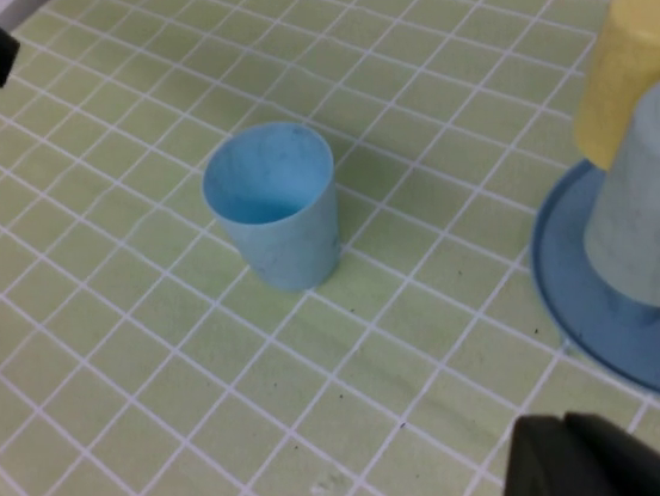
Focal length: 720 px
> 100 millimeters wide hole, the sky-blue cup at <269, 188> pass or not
Yep
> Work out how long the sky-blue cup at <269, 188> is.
Probably 4.4 inches.
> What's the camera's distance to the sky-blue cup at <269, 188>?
It's 18.6 inches away.
